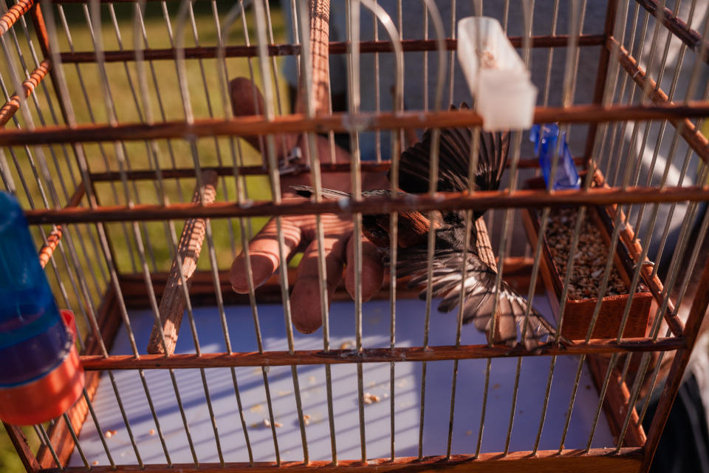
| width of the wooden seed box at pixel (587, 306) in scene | 62mm |
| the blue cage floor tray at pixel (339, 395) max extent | 365mm |
